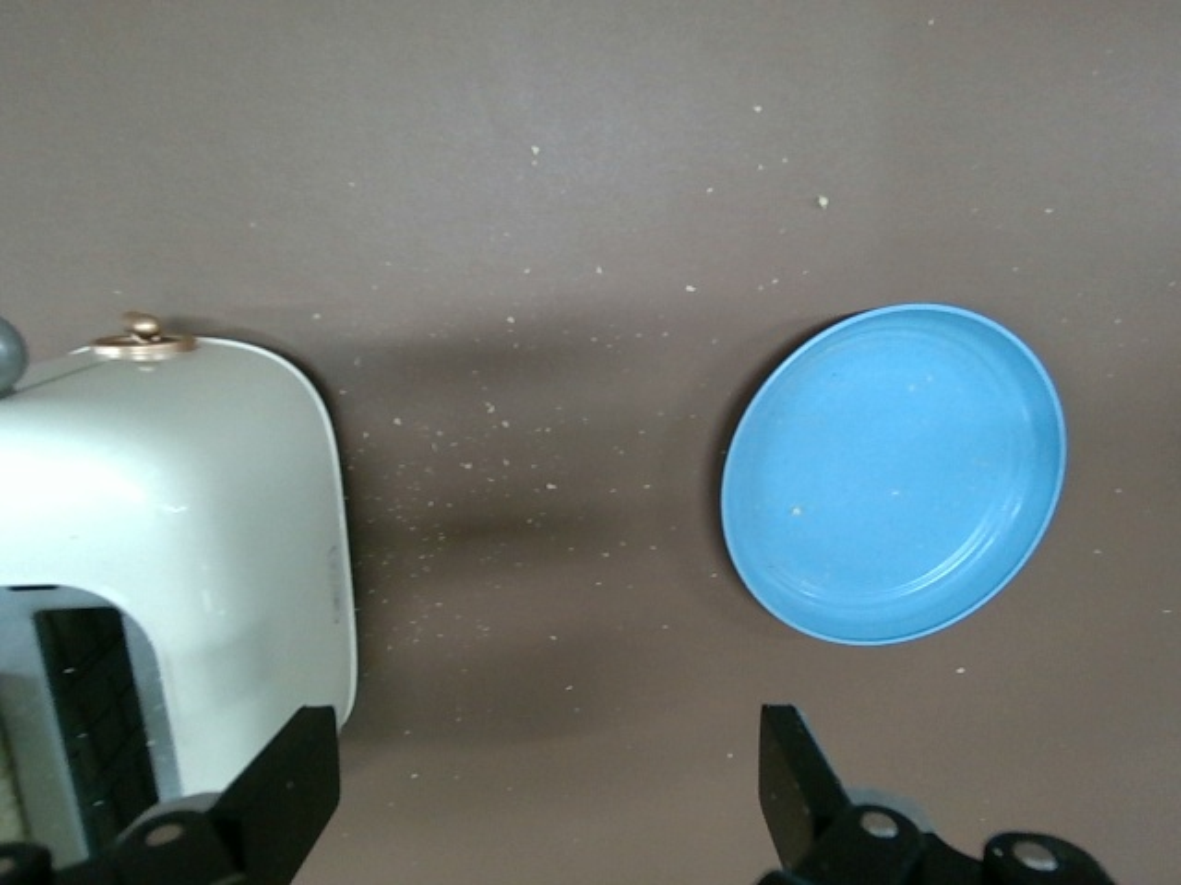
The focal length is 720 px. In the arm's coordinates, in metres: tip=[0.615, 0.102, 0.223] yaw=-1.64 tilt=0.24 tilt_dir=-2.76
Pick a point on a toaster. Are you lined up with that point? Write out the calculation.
Toaster: pixel (178, 581)
Going straight down, the gripper lands at: (529, 439)
Offset right in the image ≈ -0.109 m
Offset up in the image ≈ 0.007 m (measured in the arm's xy plane; from this camera angle, the point appears below the landing spot)
Image right, in the arm's axes = (cos(yaw), sin(yaw)) = (cos(-1.64), sin(-1.64)) = (-0.069, -0.998)
Image up, in the arm's axes = (-sin(yaw), cos(yaw)) = (0.998, -0.069)
Move = offset right · image right + offset up · image up = -0.109 · (-0.069, -0.998) + 0.007 · (0.998, -0.069) = (0.015, 0.108) m
New position = tip + move = (0.615, 0.102) + (0.015, 0.108) = (0.630, 0.210) m
Distance to move = √(0.015² + 0.108²) = 0.109 m
Lined up (within 0.02 m)? 0.109 ≥ 0.02, so no
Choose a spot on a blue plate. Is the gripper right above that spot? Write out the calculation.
Blue plate: pixel (895, 461)
Going straight down, the gripper lands at: (529, 439)
Offset right in the image ≈ 0.207 m
Offset up in the image ≈ -0.024 m
Image right, in the arm's axes = (cos(yaw), sin(yaw)) = (cos(-1.64), sin(-1.64)) = (-0.069, -0.998)
Image up, in the arm's axes = (-sin(yaw), cos(yaw)) = (0.998, -0.069)
Move = offset right · image right + offset up · image up = 0.207 · (-0.069, -0.998) + (-0.024) · (0.998, -0.069) = (-0.038, -0.205) m
New position = tip + move = (0.615, 0.102) + (-0.038, -0.205) = (0.577, -0.103) m
Distance to move = √((-0.038)² + (-0.205)²) = 0.208 m
Lined up (within 0.02 m)? 0.208 ≥ 0.02, so no
